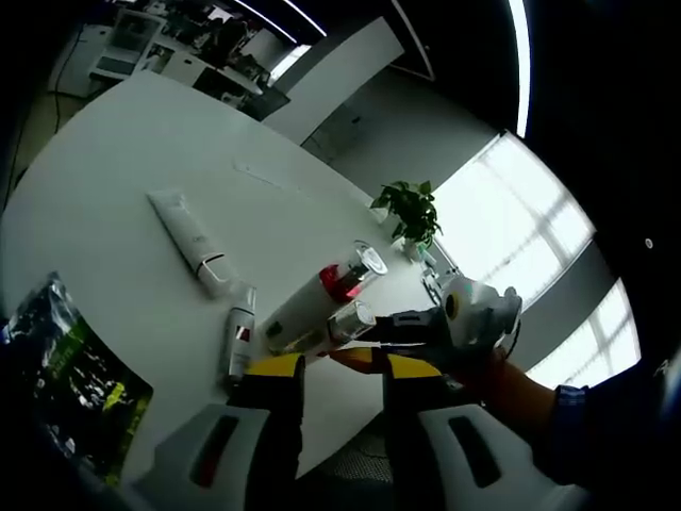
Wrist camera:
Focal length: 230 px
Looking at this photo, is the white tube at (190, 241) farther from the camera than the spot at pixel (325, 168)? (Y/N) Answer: N
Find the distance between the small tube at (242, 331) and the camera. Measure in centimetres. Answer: 20.1 cm
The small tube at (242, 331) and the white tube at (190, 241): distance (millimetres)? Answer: 125 mm
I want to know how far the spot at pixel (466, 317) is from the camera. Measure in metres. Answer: 0.176 m
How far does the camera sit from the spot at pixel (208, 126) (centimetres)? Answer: 48.5 cm
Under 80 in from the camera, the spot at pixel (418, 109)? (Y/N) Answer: N
